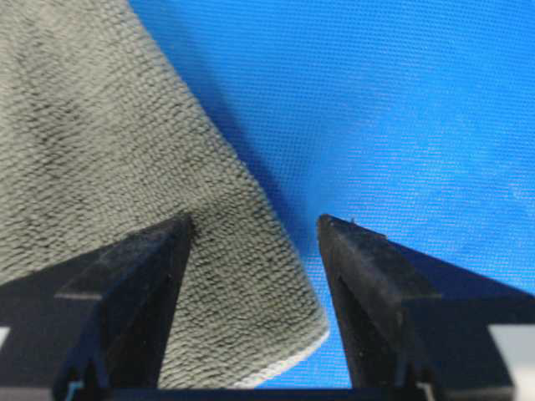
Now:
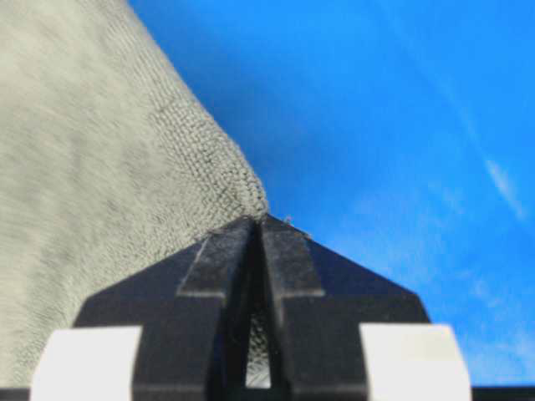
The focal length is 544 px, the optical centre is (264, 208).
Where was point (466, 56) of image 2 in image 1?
out of view
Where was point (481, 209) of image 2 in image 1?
out of view
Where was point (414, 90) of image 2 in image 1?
out of view
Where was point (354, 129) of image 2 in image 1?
out of view
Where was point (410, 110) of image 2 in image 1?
out of view
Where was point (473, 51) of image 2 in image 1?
out of view
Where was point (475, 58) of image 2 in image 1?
out of view
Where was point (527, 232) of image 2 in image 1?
out of view
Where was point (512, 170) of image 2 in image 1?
out of view
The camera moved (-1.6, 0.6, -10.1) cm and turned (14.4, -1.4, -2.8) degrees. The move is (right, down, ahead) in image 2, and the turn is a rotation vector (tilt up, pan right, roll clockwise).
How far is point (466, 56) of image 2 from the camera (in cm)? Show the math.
Match in image 1: out of view, so can't triangulate
Depth by eye ≈ 26.3 cm
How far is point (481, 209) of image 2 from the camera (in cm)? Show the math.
Match in image 1: out of view, so can't triangulate
Depth by eye ≈ 27.7 cm
